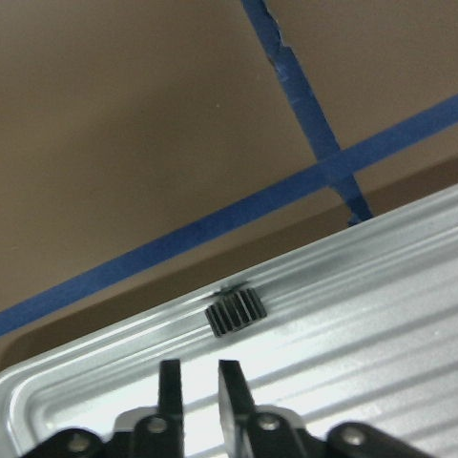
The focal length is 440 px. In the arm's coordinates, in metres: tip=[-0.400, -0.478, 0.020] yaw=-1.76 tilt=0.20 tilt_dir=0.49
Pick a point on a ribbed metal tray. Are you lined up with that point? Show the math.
Ribbed metal tray: pixel (362, 339)
Going straight down, the gripper lands at: (202, 370)
Offset right in the image ≈ 0.064 m
Offset up in the image ≈ 0.013 m
Image right, in the arm's axes = (cos(yaw), sin(yaw)) = (cos(-1.76), sin(-1.76)) = (-0.188, -0.982)
Image up, in the arm's axes = (-sin(yaw), cos(yaw)) = (0.982, -0.188)
Move = offset right × image right + offset up × image up = 0.064 × (-0.188, -0.982) + 0.013 × (0.982, -0.188) = (0.001, -0.065) m
Target = tip + move = (-0.400, -0.478) + (0.001, -0.065) = (-0.399, -0.543) m
Length of the move = √(0.001² + (-0.065)²) = 0.065 m
Lined up (within 0.02 m)? 0.065 ≥ 0.02, so no
